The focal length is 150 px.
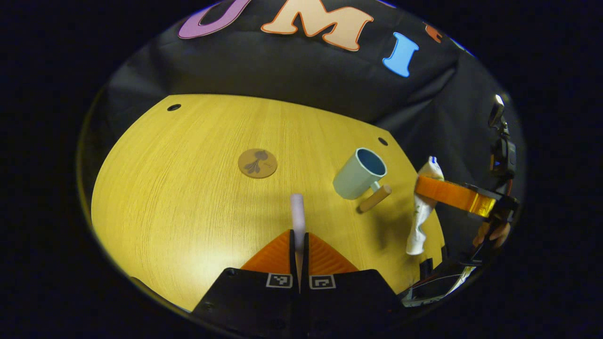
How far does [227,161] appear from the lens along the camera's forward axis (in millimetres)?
281

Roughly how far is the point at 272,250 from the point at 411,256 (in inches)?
14.23

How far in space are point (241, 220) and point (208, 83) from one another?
0.58 meters

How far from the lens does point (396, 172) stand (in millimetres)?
446

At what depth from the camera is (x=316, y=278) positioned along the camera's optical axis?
64mm

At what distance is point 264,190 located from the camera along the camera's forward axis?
264 millimetres

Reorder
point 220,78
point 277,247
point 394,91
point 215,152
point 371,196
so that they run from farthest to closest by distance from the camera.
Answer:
point 394,91, point 220,78, point 215,152, point 371,196, point 277,247

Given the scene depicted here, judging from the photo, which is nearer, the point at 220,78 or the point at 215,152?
the point at 215,152

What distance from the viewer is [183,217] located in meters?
0.18

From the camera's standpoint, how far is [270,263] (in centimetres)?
8.3

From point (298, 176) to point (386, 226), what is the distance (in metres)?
0.24

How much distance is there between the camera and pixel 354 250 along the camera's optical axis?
22.7 centimetres

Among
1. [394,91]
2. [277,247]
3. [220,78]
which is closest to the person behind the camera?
[277,247]

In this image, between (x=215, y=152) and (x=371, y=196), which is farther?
(x=215, y=152)

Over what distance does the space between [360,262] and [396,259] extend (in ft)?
0.35

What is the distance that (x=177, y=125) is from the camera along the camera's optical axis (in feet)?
1.01

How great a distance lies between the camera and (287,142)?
373 mm

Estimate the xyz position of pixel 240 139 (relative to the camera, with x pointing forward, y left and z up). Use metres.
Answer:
(0.337, 0.147, 0.089)

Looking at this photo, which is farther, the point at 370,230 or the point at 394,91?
the point at 394,91

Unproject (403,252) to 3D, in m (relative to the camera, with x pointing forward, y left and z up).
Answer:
(0.241, -0.234, -0.211)

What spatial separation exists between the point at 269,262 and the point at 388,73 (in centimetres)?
72.5

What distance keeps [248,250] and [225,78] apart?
24.09 inches

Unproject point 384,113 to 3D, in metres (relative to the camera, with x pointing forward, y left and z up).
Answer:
(0.585, -0.390, 0.315)
